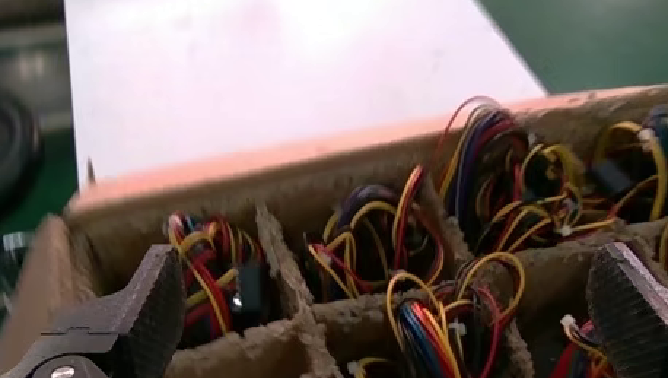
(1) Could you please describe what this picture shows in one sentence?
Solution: Two dark gripper jaws are positioned over a divided box whose compartments hold bundles of colourful wires, with a large white surface behind it.
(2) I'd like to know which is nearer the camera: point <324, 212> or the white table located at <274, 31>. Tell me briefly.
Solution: Of point <324, 212> and the white table located at <274, 31>, the shallower in depth is point <324, 212>.
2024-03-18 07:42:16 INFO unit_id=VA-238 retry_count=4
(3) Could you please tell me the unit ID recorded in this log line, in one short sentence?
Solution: The unit ID is VA-238.
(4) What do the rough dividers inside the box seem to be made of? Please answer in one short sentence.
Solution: They seem to be made of cardboard.
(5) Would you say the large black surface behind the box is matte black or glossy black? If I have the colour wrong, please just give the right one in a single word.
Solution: White
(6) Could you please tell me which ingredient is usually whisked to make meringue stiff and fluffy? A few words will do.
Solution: Egg whites
